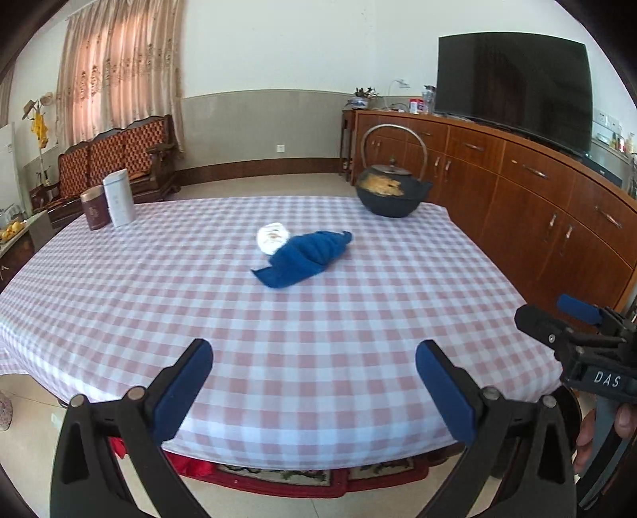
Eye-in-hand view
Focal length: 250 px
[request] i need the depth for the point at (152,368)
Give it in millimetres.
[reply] Roughly 182 mm from the viewpoint.
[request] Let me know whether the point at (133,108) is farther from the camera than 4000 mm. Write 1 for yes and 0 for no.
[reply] 0
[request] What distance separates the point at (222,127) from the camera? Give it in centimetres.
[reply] About 206.6 cm.
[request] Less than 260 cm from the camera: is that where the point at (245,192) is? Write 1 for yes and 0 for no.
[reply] 1
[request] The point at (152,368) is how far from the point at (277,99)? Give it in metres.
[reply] They're about 2.640 m apart.
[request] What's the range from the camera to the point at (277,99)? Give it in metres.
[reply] Its depth is about 2.042 m.
